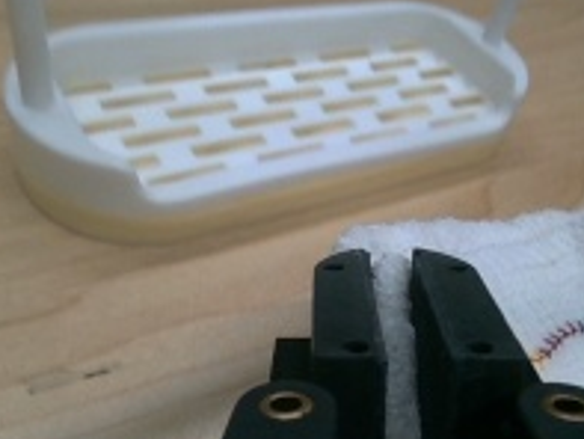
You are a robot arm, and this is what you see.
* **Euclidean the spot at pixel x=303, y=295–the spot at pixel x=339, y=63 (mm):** 97
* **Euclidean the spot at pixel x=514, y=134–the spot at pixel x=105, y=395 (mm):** 175
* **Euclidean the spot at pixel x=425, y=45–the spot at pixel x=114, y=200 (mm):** 143
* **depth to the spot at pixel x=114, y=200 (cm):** 15.7
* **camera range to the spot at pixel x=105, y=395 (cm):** 13.6
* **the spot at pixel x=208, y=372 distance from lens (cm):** 14.4
